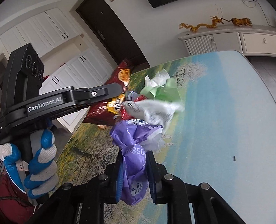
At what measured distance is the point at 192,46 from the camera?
961 mm

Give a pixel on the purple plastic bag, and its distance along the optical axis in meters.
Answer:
[134, 154], 0.102 meters

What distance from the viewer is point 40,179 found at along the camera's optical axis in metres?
0.100

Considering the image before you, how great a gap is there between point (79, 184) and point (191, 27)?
145.8cm

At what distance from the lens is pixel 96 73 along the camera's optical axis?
2.252 meters

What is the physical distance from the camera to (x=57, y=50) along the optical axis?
1.752 meters

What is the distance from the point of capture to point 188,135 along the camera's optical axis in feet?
0.550

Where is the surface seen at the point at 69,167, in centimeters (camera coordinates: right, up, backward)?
(-19.3, -15.2, -26.9)

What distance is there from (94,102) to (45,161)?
0.101 metres

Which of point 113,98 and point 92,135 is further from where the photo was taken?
point 92,135

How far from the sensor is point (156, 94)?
0.232 metres

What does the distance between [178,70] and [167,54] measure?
1291 millimetres

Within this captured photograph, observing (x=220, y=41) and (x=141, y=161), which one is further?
(x=220, y=41)

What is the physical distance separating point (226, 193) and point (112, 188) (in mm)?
120

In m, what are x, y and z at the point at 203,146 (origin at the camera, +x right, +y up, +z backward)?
(0.089, -0.044, -0.140)

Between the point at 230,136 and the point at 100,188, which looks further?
the point at 230,136

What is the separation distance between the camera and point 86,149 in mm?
286

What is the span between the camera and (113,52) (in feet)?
7.823
